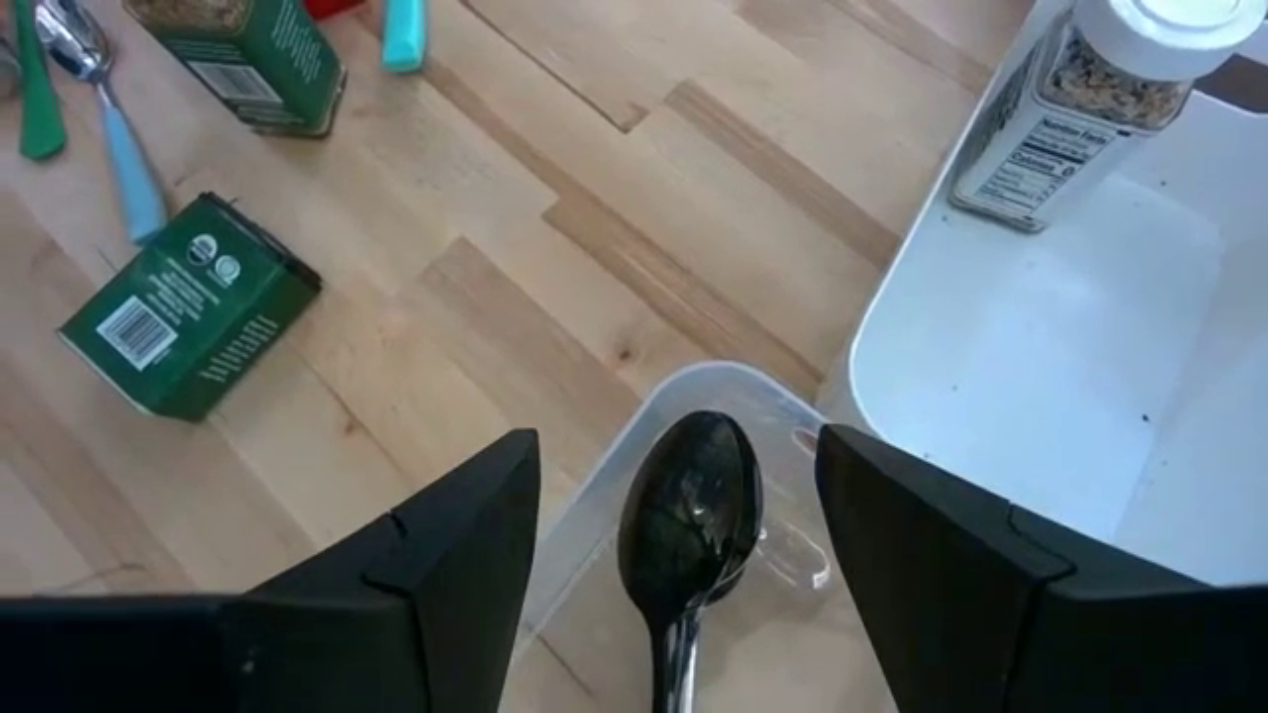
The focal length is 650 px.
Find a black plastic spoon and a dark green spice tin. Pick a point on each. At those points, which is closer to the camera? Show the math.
Black plastic spoon: at (690, 509), depth: about 19.5 cm
Dark green spice tin: at (189, 307), depth: about 25.7 cm
Depths: 19.5 < 25.7
Closer to the camera: black plastic spoon
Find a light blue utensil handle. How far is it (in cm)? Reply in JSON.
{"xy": [131, 169], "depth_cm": 30.1}
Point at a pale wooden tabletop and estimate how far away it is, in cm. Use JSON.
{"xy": [575, 258], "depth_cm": 28.9}
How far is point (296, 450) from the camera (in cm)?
27.0
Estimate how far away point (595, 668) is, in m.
0.243
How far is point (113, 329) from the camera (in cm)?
25.4
